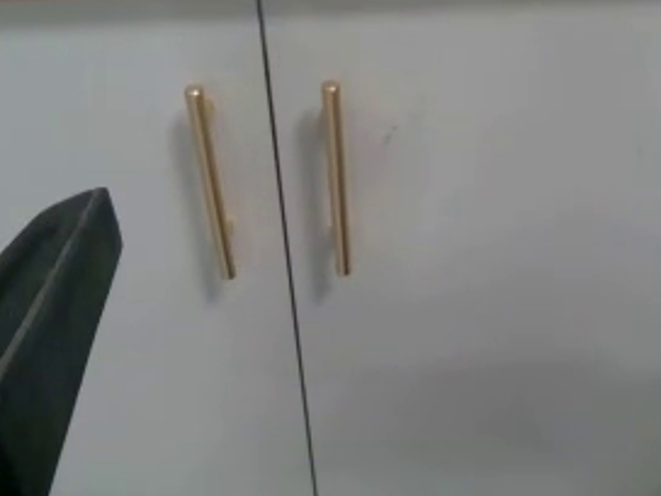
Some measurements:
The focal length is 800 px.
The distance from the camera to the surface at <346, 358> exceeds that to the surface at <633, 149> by 12.7 centimetres.
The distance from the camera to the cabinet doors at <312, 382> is 65.5 centimetres.
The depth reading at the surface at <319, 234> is 55.1 centimetres.
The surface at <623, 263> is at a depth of 57.2 centimetres.
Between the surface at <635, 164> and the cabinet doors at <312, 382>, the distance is 30.4 centimetres.
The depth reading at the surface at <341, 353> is 63.0 centimetres.
